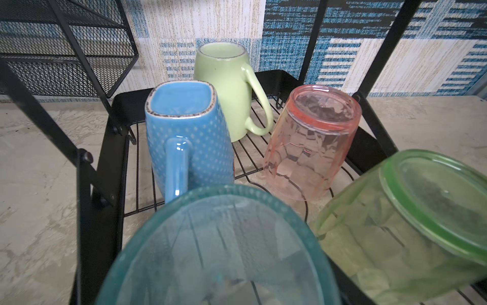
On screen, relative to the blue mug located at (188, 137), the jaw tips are lower.
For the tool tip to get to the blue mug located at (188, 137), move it 2.9 cm left, 4.6 cm up and 3.6 cm forward.
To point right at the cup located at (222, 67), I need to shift 1.4 cm left and 7.8 cm up.
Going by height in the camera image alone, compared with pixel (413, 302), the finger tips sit higher.
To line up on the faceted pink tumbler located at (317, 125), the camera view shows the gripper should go up.
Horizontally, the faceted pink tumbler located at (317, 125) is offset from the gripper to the right.
